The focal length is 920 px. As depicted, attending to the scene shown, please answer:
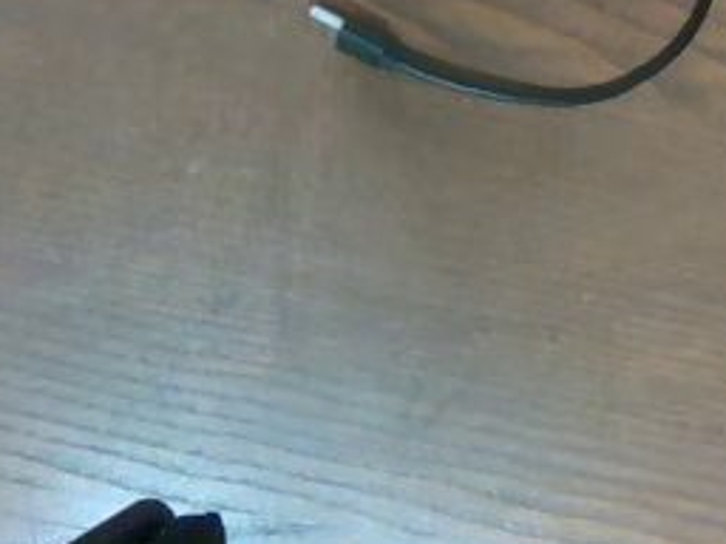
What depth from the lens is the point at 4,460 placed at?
1.128ft

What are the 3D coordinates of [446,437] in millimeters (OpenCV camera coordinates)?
(32, 62, 348)

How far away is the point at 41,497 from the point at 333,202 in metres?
0.141

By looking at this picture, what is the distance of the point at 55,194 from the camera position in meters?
0.342

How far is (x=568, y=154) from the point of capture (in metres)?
0.347

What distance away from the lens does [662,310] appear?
35.0 centimetres

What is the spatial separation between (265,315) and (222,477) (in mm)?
59

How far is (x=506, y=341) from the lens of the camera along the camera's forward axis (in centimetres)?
34.8

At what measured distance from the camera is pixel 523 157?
34.7cm

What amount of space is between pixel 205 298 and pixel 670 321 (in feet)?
0.573

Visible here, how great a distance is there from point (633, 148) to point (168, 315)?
0.599 feet

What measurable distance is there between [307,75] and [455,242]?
0.081m

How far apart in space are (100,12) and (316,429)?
165mm

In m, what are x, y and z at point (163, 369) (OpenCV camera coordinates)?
(-0.067, 0.034, 0.344)

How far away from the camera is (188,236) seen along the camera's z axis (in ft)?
1.127

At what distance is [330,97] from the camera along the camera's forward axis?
34.4 centimetres

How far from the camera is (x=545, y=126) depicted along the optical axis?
347 millimetres

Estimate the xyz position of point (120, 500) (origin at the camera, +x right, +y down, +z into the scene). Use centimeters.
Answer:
(-8.1, 7.9, 34.5)
